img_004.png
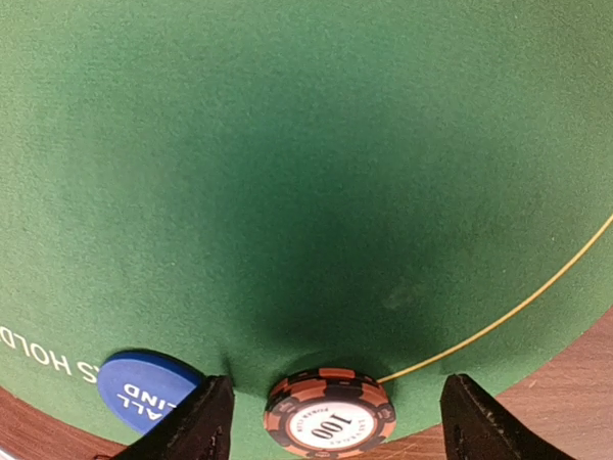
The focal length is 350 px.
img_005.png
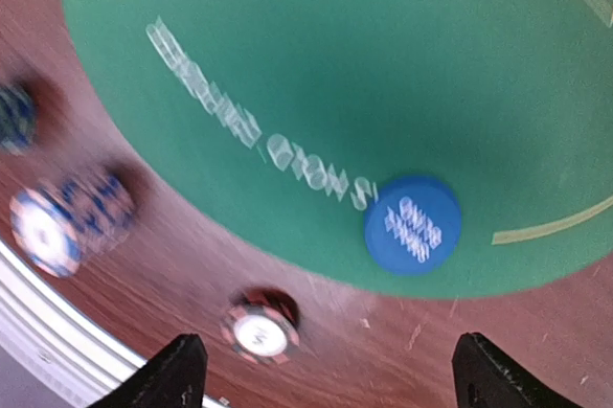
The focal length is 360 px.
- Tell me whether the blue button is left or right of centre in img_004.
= left
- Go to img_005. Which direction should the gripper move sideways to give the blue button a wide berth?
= left
